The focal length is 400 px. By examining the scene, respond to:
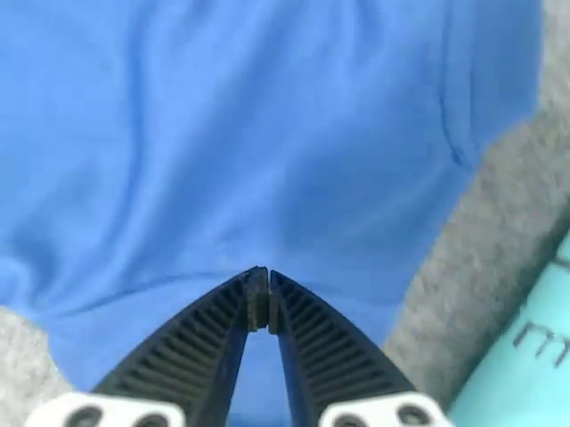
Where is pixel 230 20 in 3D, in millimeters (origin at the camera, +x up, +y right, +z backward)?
(67, -22, -140)

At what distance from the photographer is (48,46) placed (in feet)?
0.454

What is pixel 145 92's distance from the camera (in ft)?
0.473

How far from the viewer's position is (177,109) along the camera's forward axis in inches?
5.75

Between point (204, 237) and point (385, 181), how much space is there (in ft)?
0.244

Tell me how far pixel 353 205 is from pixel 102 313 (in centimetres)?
11.0

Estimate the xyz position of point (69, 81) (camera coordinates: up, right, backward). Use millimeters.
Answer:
(47, -79, -142)

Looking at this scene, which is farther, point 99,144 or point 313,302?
point 99,144

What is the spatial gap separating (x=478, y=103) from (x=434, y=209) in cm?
4.3

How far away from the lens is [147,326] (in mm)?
166

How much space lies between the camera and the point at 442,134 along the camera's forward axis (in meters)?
0.153

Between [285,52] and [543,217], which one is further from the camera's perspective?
[543,217]

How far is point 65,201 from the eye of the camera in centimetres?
15.2

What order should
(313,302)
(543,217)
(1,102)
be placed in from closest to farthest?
(313,302) < (1,102) < (543,217)

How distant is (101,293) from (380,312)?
0.375ft

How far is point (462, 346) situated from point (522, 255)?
0.047 m

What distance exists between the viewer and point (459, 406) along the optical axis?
0.167m

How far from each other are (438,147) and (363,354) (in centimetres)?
9.3

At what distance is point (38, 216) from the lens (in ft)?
0.501

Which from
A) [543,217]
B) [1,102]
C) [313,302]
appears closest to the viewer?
[313,302]

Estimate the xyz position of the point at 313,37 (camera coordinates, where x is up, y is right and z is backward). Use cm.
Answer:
(6.3, 0.7, -14.3)

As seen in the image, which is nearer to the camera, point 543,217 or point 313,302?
point 313,302

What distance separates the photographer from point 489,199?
0.527 feet
